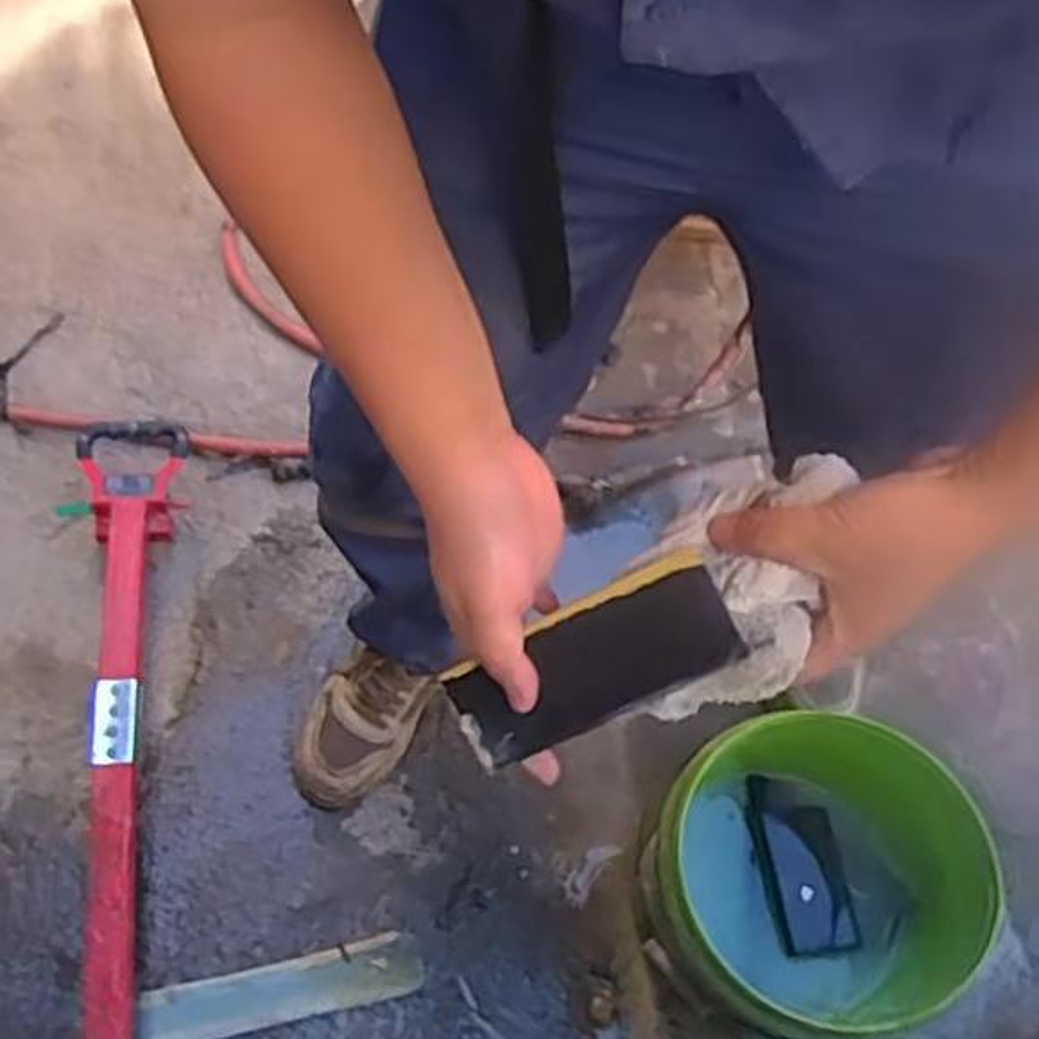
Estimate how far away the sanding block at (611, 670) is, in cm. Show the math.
Edges: (460, 721), (722, 599)
True size ≈ 14.0 cm
Apparent size = √((722 - 460)² + (721 - 599)²) = 289 px
Focal length ≈ 1030 px
Depth = focal length · true size / apparent size = 1030 · 14.0 / 289 = 49.9 cm
